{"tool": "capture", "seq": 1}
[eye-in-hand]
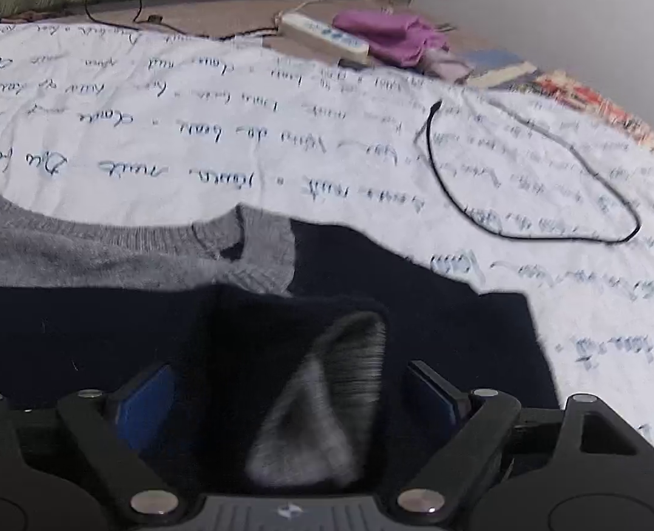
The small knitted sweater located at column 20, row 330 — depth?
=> The depth is 14.9 centimetres.
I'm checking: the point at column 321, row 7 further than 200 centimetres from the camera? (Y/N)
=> N
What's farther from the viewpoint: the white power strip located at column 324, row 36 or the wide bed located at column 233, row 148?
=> The white power strip is further away.
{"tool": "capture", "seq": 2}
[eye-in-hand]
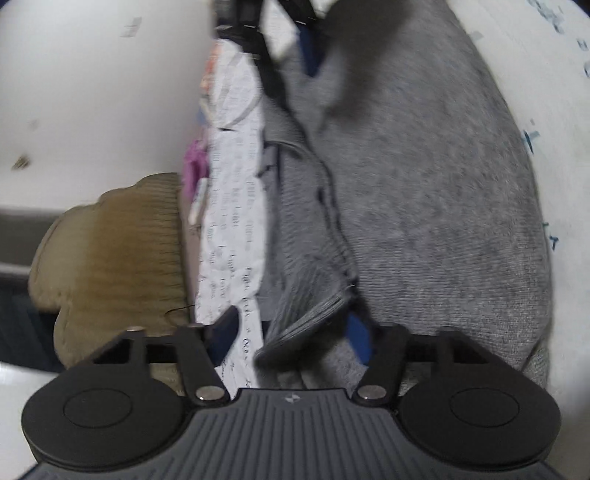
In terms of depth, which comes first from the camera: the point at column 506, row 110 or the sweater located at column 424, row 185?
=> The point at column 506, row 110 is nearer the lens.
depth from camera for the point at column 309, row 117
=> Its depth is about 24.0 centimetres.
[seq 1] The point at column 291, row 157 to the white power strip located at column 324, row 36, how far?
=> Best guess: 51.0 centimetres.
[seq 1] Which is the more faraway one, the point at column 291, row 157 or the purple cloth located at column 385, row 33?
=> Farther: the purple cloth located at column 385, row 33
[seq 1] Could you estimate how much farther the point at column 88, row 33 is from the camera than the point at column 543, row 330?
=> by 16.1 centimetres
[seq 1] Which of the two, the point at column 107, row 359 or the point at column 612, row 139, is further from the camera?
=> The point at column 612, row 139 is farther.
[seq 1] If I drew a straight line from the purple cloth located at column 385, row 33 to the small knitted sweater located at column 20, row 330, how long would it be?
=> Around 84.2 centimetres, point to point.
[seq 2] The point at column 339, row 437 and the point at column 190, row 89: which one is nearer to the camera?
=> The point at column 339, row 437 is the nearer one.
